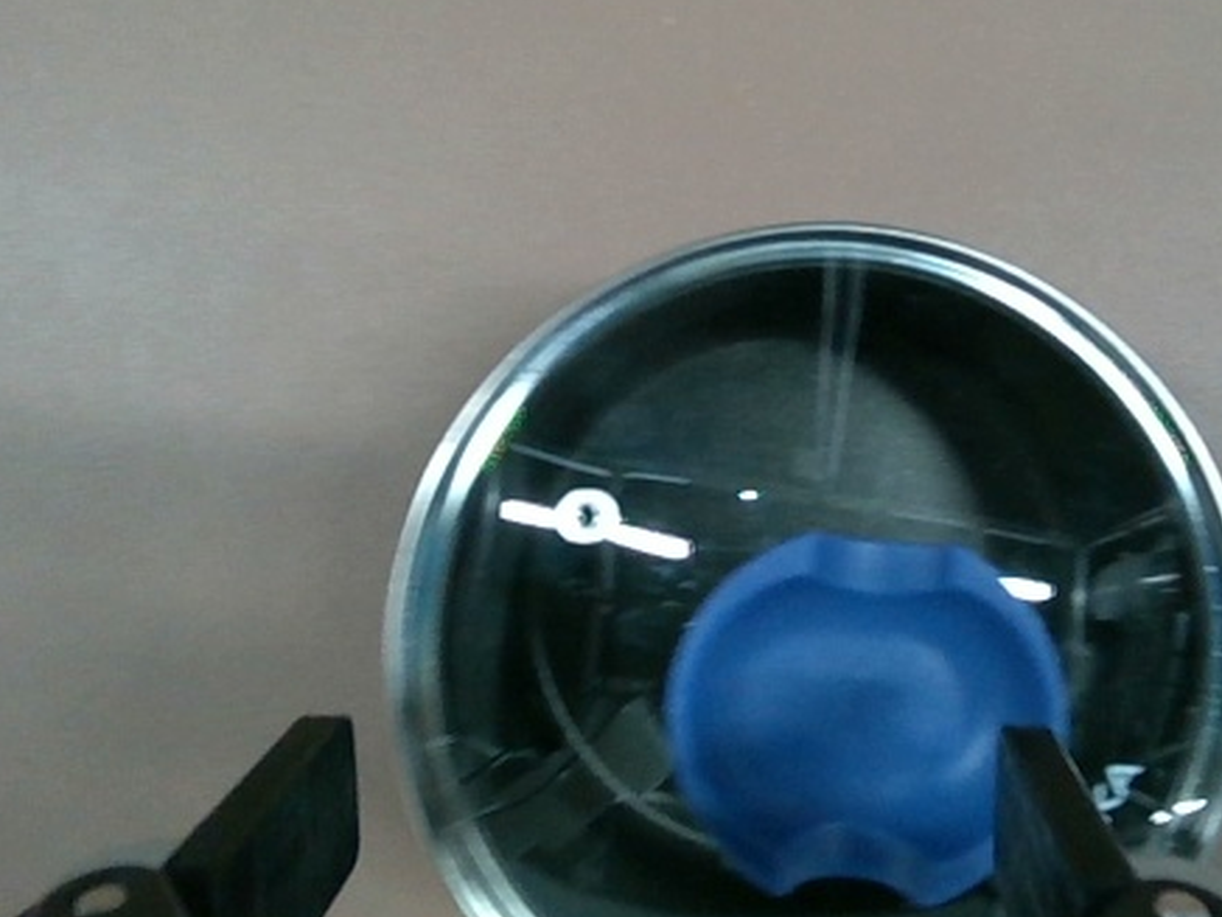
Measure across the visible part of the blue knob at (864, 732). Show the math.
Real span ≈ 4.9 cm
Edge pixels: (852, 878), (881, 543)
Span in the image = √((881 - 852)² + (878 - 543)²) = 336 px
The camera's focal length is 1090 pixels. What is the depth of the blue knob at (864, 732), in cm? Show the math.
Depth = focal length × real span / span in the image = 1090 × 4.9 / 336 = 15.9 cm
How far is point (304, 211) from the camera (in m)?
0.300
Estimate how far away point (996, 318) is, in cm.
22.8
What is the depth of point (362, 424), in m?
0.297
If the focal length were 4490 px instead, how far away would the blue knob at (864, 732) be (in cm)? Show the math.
Depth = focal length × real span / span in the image = 4490 × 4.9 / 336 = 65.5 cm
